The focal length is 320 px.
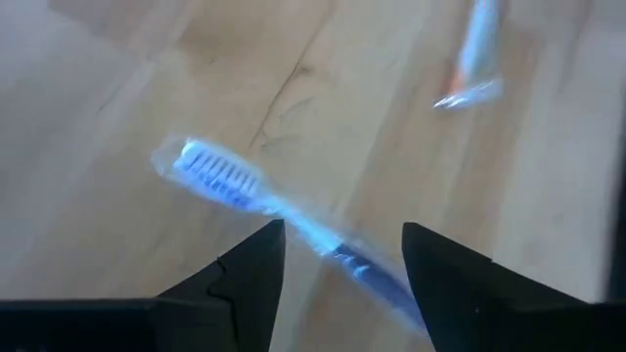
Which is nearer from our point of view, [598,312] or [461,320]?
[598,312]

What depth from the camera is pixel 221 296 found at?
0.060m

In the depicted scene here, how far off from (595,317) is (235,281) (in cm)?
5.9

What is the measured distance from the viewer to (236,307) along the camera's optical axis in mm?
62

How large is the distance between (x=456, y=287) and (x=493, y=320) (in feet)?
0.042

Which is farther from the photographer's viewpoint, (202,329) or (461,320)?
(461,320)

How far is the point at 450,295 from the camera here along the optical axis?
76 mm

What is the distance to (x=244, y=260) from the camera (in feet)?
0.251

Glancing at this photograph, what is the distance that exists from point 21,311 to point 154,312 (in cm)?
1.5

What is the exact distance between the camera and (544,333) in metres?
0.049

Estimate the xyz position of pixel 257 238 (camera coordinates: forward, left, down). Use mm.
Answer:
(91, 17, 17)

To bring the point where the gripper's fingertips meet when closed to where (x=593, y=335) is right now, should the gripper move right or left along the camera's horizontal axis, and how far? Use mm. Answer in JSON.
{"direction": "right", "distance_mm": 26}

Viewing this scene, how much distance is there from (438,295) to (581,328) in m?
0.041

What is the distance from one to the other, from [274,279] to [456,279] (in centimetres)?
4.7

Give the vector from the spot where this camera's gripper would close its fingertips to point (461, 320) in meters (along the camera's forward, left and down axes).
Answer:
(-0.038, -0.023, 0.013)

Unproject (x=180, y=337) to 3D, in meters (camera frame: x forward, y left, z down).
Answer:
(0.041, 0.018, 0.021)

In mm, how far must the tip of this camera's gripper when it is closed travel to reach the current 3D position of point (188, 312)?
72

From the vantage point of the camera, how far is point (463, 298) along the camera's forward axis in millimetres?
71

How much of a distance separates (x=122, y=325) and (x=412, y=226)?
86 millimetres

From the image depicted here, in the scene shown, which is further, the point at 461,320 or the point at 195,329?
the point at 461,320

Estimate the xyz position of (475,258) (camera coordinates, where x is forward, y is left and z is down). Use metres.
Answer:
(0.077, -0.039, 0.019)

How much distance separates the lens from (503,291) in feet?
0.200

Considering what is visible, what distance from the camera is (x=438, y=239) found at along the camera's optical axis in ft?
0.296

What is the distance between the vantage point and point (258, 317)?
7.6cm
